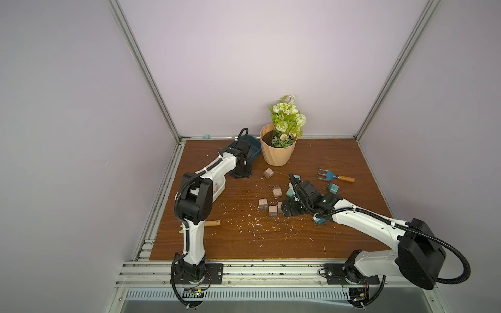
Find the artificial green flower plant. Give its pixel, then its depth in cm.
(288, 122), 91.9 cm
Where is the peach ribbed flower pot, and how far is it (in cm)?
(275, 156), 99.1 cm
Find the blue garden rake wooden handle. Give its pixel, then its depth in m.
(330, 175), 1.047 m
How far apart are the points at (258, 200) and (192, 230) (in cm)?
41.2
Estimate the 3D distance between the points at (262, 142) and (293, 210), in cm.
37.8
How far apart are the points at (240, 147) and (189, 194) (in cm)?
30.1
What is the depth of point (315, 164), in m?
1.10
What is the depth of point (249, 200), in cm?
95.7
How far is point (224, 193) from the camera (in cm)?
98.0
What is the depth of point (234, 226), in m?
0.87
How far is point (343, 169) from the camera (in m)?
1.08
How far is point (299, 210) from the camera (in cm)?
73.3
